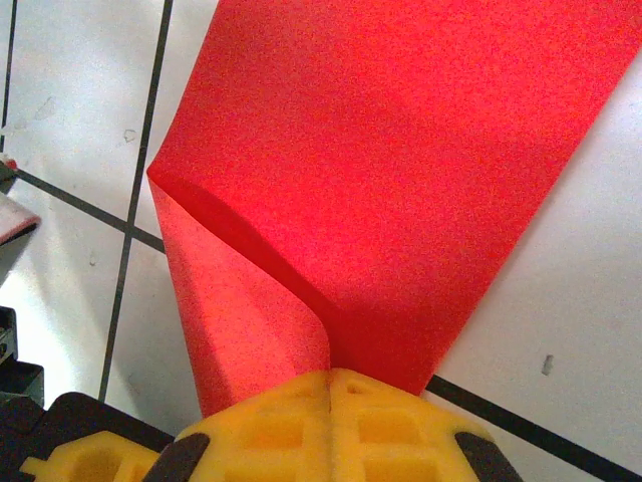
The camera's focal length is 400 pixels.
- Which has the lower depth value, the point at (176, 349) or the paper seen at (401, 151)?
= paper seen at (401, 151)
- Give me the depth of the point at (480, 165). Measure in mm. Just the number.
= 76
- In this picture, how far from the camera is the point at (176, 263), in mm? Just the number.
= 117
- Tell me how far into the scene the point at (266, 112) sits, measured from the camera. Measure in mm. Just the number.
= 101
- What is the depth value of the point at (216, 73), in mm? Just the number.
= 109
